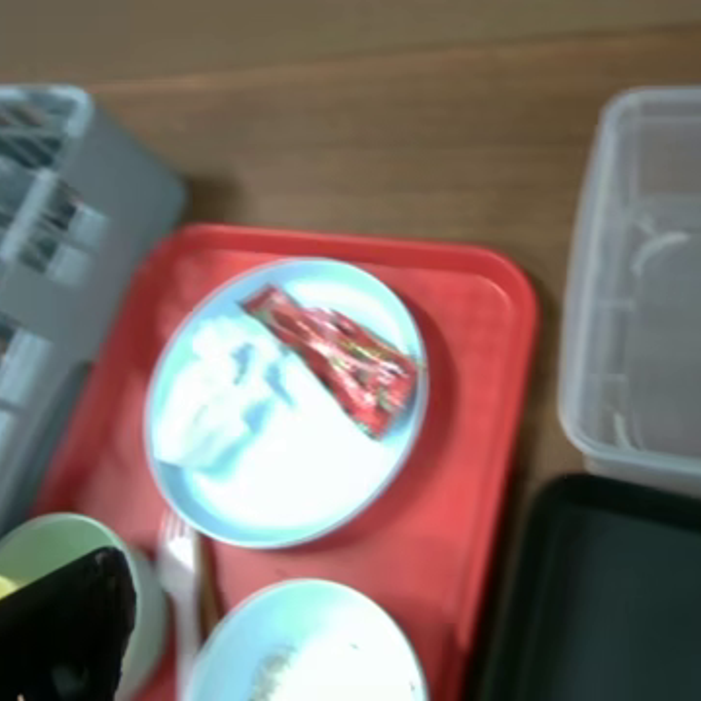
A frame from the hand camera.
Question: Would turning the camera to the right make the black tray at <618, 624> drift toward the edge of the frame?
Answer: No.

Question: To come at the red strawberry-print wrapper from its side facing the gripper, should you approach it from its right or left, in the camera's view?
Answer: Right.

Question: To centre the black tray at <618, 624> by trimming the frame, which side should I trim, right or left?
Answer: Left.

